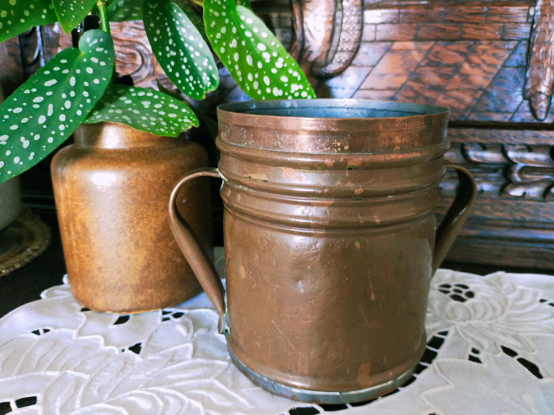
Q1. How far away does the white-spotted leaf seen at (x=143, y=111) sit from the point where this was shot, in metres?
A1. 0.398 m

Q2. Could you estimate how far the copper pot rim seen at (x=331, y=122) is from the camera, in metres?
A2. 0.311 m

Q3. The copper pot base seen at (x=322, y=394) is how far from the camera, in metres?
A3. 0.353 m

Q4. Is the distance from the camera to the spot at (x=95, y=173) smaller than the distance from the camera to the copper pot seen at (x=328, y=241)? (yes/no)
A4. No

